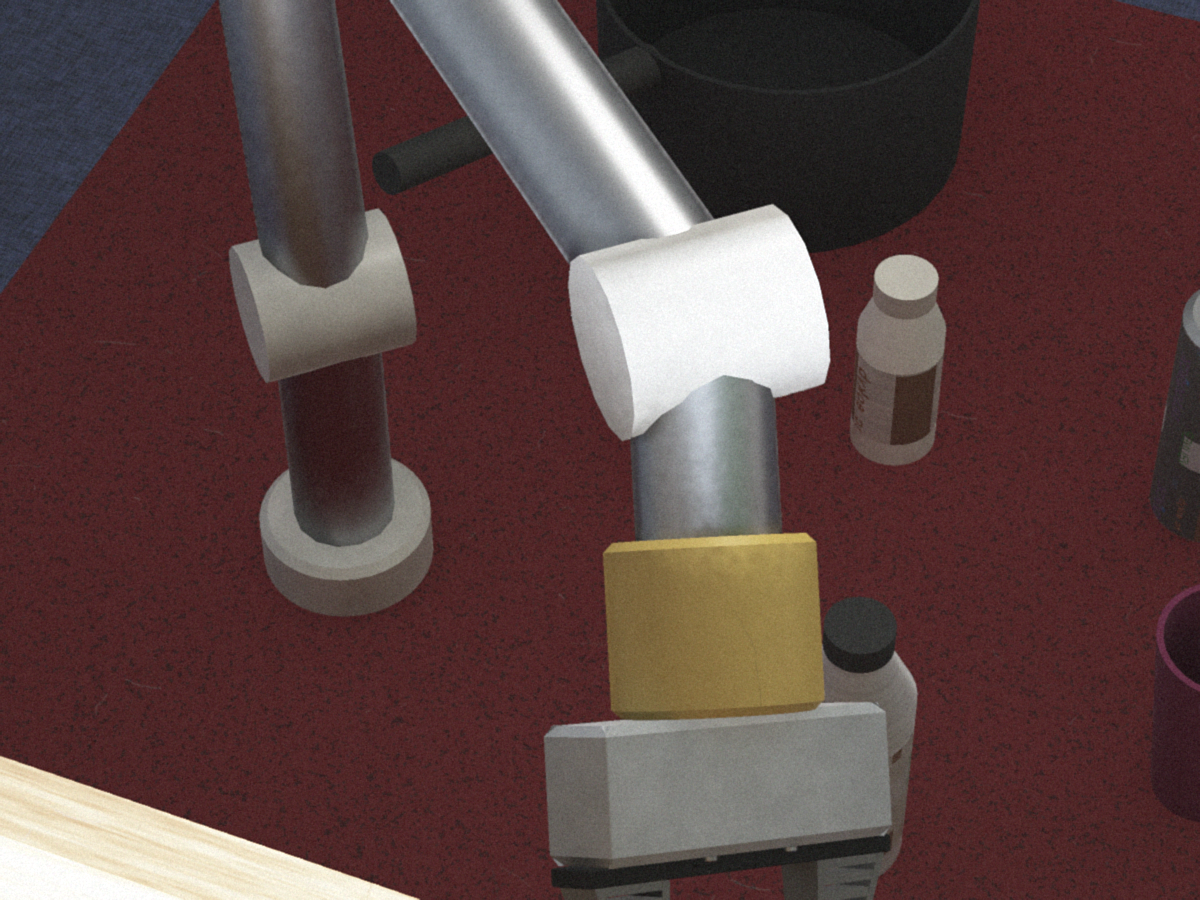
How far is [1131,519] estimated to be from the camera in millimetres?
1553

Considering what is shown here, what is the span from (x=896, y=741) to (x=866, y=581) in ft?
0.63

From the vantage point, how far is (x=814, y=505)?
1.56 meters

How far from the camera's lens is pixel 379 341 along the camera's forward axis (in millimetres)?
1398

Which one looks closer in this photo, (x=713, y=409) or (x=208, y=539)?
(x=713, y=409)

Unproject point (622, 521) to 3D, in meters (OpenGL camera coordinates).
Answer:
(0.011, -0.035, -1.555)

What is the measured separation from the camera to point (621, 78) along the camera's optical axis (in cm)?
159.5

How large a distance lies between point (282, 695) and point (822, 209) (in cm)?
39.0

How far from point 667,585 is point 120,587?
58.2cm

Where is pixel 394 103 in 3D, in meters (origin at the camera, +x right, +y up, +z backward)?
(-0.112, 0.189, -1.754)

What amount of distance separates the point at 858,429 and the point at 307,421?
0.954ft

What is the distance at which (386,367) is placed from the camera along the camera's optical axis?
5.327ft

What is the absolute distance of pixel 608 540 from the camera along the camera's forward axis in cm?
154.7

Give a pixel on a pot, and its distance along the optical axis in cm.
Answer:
(776,138), 161.1 cm

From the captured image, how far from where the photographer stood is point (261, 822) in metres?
1.44

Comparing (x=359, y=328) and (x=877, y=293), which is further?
(x=877, y=293)

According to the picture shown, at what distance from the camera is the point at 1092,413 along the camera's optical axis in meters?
1.60
